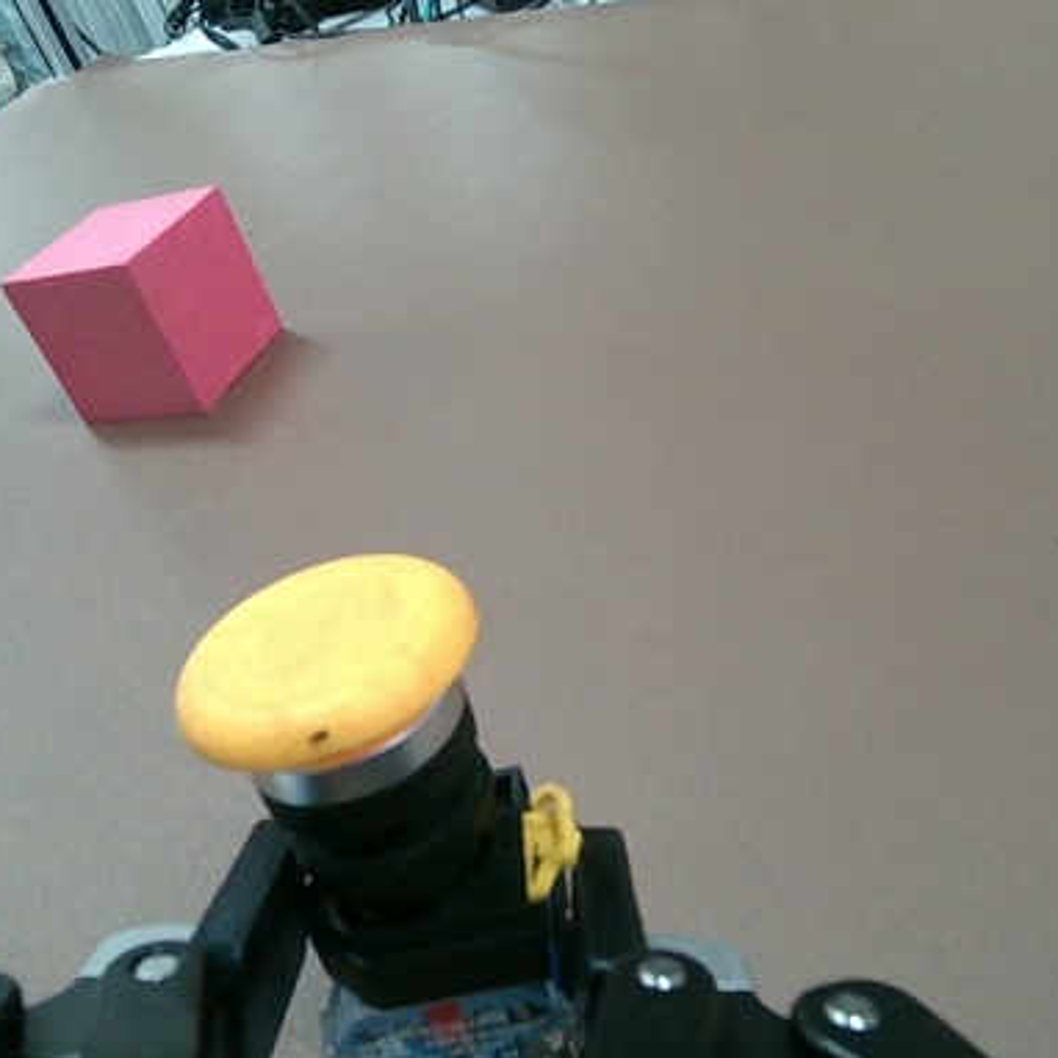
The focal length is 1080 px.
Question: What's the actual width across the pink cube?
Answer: around 79 mm

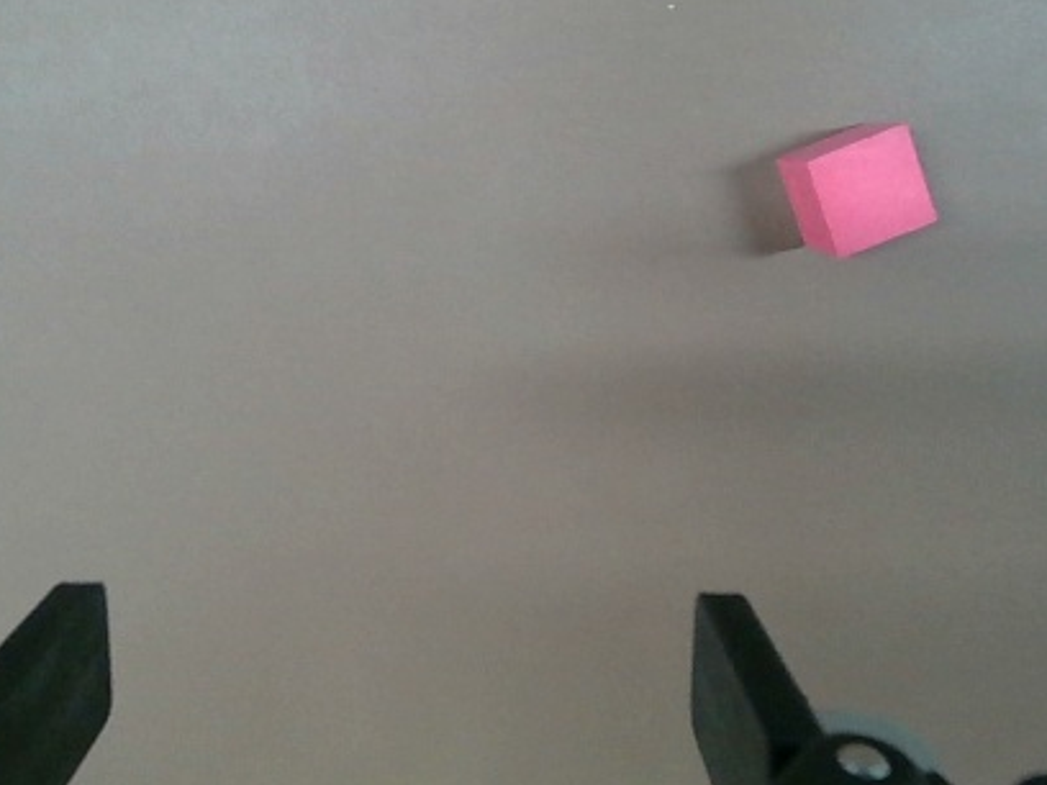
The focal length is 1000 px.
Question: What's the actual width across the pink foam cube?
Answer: around 71 mm

